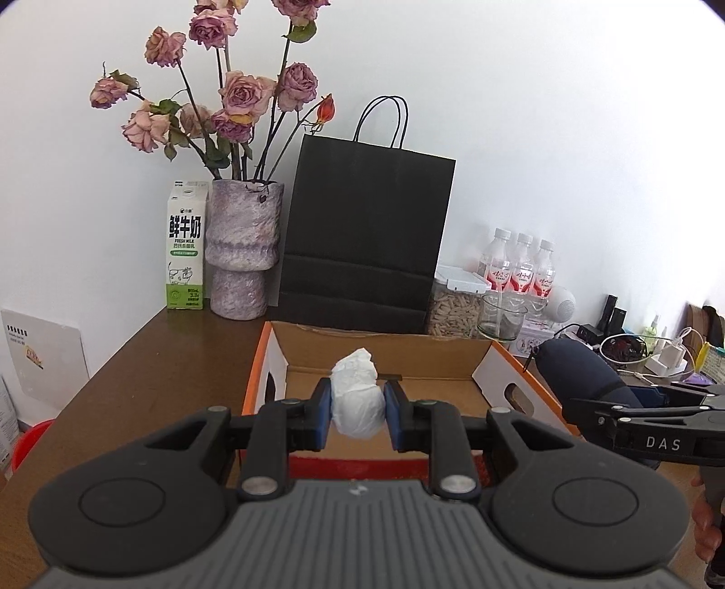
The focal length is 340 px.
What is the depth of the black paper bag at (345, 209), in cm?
55.4
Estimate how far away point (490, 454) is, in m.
0.085
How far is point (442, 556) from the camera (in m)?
0.041
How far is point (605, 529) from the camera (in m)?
0.037
